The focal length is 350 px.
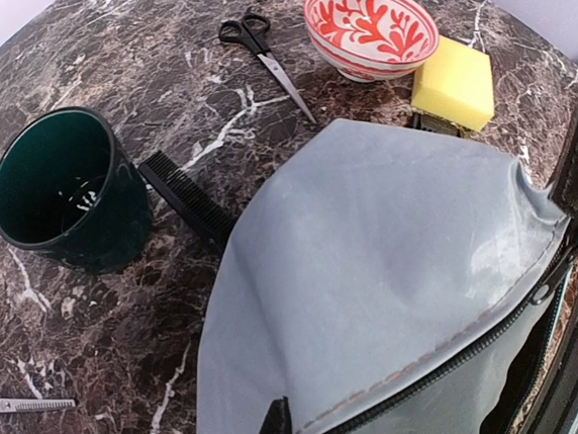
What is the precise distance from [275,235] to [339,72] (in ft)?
0.816

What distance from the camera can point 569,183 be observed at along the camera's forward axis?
63 mm

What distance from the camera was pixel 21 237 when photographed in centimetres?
15.7

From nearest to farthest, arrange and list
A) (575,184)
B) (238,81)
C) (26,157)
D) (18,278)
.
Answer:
(575,184)
(26,157)
(18,278)
(238,81)

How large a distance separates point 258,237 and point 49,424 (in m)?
0.236

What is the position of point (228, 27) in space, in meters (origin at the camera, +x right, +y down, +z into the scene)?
(-0.061, -0.192, 0.313)

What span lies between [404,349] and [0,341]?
0.966 feet

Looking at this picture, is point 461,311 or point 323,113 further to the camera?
point 323,113

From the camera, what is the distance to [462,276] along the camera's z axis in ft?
0.224

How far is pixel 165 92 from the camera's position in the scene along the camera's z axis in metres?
0.281

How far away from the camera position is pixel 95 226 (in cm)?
16.0

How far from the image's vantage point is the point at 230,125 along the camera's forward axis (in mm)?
270

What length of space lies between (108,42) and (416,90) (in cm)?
31.4

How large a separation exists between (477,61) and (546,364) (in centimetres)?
27.6

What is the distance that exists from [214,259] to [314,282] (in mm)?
161

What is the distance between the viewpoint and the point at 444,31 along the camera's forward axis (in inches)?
13.16

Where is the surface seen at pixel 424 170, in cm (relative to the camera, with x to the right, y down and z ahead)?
(3.4, -1.2, 8.1)

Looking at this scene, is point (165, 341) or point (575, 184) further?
point (165, 341)

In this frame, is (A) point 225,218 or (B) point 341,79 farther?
(B) point 341,79

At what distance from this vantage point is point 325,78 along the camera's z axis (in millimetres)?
293

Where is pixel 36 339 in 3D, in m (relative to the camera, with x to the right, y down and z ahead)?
(-0.190, 0.090, 0.201)

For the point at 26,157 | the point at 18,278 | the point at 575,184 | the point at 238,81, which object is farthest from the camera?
the point at 238,81

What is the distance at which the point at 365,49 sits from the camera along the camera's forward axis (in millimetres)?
293
